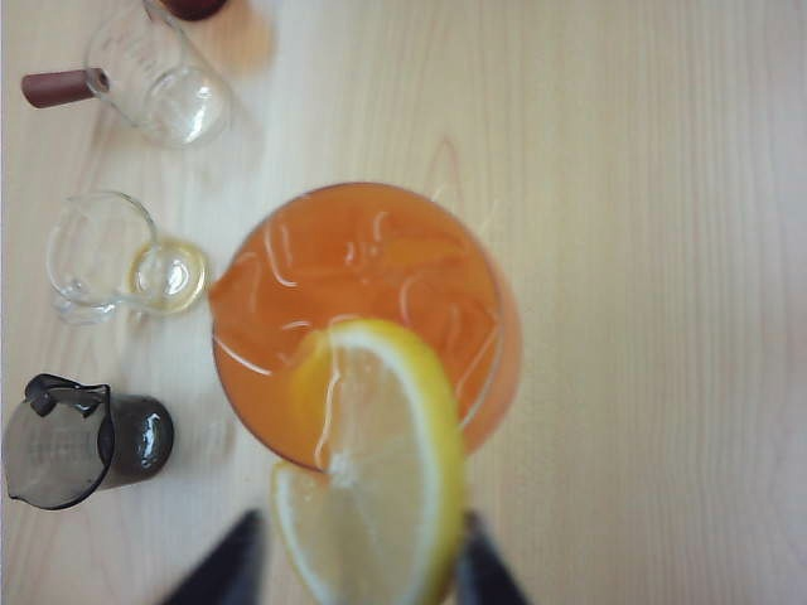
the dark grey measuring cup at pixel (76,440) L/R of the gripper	left
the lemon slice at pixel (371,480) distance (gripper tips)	20mm
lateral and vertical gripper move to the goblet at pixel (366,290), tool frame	left by 1mm, up by 24mm
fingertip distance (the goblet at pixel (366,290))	47mm
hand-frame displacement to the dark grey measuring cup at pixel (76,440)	left by 171mm, down by 132mm, forward by 165mm
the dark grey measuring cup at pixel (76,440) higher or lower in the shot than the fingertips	higher
